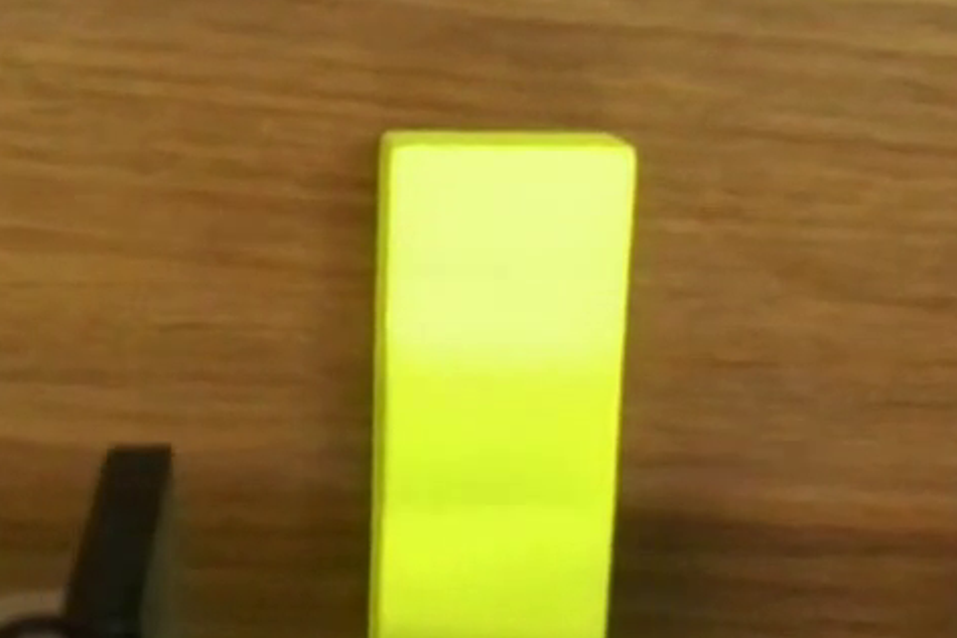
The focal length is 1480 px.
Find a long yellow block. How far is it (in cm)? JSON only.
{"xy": [506, 204], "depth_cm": 17.3}
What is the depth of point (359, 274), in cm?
19.0
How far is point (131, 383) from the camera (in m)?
0.193
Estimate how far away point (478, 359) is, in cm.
17.8
